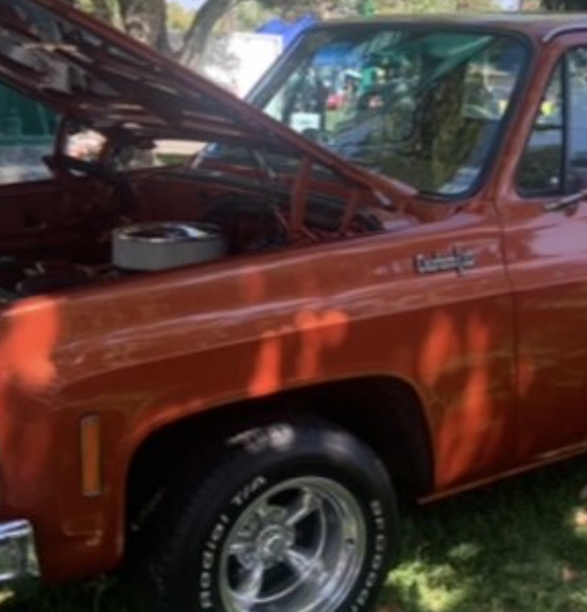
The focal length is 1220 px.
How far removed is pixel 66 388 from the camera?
3.03m

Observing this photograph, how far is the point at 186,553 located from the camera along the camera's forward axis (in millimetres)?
3296

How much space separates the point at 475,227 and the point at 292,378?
80cm

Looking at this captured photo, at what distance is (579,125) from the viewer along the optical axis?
4.01 metres

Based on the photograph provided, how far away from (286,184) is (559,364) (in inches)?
43.0

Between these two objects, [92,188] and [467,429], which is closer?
[467,429]

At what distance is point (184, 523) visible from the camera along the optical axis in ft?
10.8

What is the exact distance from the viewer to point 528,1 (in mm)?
36849

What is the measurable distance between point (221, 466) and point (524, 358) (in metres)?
1.04

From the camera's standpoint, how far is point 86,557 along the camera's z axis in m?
3.17

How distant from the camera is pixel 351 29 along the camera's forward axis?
4.63 meters

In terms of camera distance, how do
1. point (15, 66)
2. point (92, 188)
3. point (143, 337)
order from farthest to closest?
point (92, 188) → point (15, 66) → point (143, 337)

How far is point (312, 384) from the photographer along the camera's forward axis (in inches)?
134

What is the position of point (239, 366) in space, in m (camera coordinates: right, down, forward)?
(-0.14, 0.16, 3.27)

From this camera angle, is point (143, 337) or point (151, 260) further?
point (151, 260)

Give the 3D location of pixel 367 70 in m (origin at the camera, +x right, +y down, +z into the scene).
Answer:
(0.27, -0.86, 4.42)

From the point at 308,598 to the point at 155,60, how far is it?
162 centimetres

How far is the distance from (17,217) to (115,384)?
1956 mm

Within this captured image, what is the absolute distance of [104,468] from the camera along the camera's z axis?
123 inches

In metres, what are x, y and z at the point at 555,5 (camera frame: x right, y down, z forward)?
(6.46, -7.42, 29.35)

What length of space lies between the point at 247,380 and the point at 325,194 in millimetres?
965

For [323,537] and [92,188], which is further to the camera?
[92,188]

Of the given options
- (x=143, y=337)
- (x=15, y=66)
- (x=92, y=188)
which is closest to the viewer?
(x=143, y=337)
